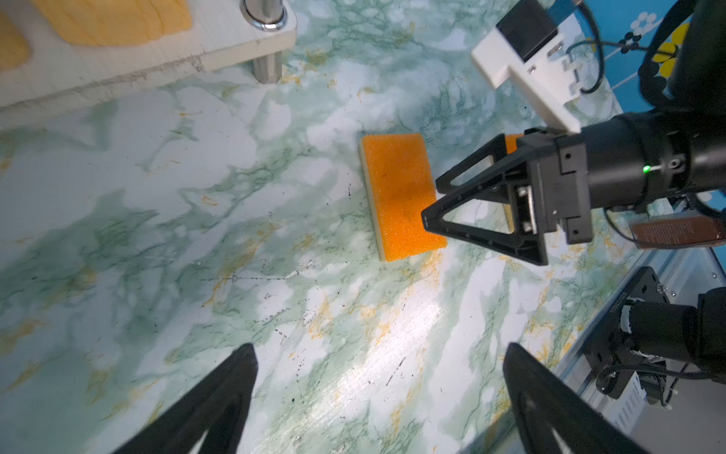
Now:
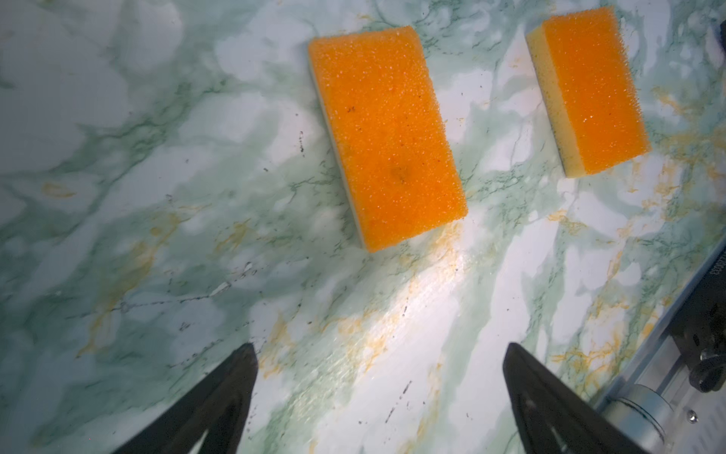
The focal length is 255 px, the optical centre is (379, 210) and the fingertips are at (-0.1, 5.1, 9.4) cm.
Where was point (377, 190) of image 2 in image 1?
[395, 224]
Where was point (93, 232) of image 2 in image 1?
[225, 228]
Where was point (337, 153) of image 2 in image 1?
[371, 198]
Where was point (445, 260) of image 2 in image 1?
[431, 276]
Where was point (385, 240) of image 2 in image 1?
[397, 254]
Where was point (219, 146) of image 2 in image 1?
[302, 187]
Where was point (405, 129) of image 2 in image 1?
[412, 190]
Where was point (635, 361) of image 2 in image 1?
[559, 369]
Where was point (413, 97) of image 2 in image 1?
[418, 172]
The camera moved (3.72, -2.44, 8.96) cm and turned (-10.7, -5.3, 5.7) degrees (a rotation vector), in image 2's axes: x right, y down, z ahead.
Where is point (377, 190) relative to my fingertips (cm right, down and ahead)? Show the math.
In image 1: (395, 224)
Lens distortion: small
Corrected for the turn = (395, 224) rotated by (10.7, 5.3, -5.7) degrees = (418, 173)
Shift in x = 418 - 377 = 41 px
Pixels from centre = 418 - 379 = 39 px
Depth = (focal length * move right - pixels from centre * move ahead) / shift = (255 * 3.72 - 39 * 8.96) / 41 = (948.6 - 349.44) / 41 = 599.16 / 41 = 14.6 cm
Right of the camera = (x - centre x) * depth / focal length = (377 - 379) * 14.6 / 255 = -0.1 cm
Down from the camera = (y - centre y) * depth / focal length = (190 - 210) * 14.6 / 255 = -1.1 cm
From the fingertips = (right, down, depth) - fingertips = (-0.1, -1.1, 14.6) - (-0.1, 5.1, 9.4) = (0.0, -6.2, 5.2) cm
Is that point where the fingertips would close? no
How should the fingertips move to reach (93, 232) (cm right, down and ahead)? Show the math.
In image 1: (225, 228)
Lens distortion: small
Corrected for the turn = (225, 228) rotated by (10.7, 5.3, -5.7) degrees = (256, 194)
Shift in x = 256 - 93 = 163 px
Pixels from centre = 256 - 379 = -123 px
Depth = (focal length * move right - pixels from centre * move ahead) / shift = (255 * 3.72 - (-123) * 8.96) / 163 = (948.6 - (-1102.08)) / 163 = 2050.68 / 163 = 12.6 cm
Right of the camera = (x - centre x) * depth / focal length = (93 - 379) * 12.6 / 255 = -14.1 cm
Down from the camera = (y - centre y) * depth / focal length = (232 - 210) * 12.6 / 255 = 1.1 cm
From the fingertips = (right, down, depth) - fingertips = (-14.1, 1.1, 12.6) - (-0.1, 5.1, 9.4) = (-14.0, -4.0, 3.2) cm
Is that point where the fingertips would close? no
